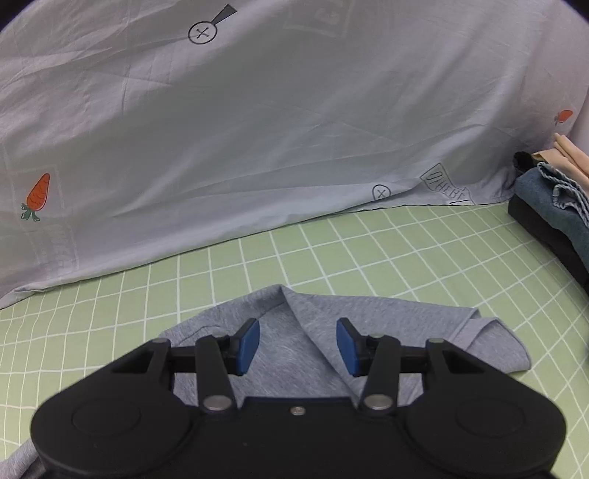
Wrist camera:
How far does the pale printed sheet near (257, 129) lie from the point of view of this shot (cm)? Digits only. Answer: 28.3
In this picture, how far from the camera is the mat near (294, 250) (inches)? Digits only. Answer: 12.2
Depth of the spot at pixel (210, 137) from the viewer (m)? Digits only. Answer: 0.270
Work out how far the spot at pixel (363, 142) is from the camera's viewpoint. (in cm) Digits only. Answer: 32.0
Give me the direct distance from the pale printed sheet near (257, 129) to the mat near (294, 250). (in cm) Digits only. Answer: 14.4
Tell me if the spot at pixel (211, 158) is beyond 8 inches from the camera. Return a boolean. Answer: true
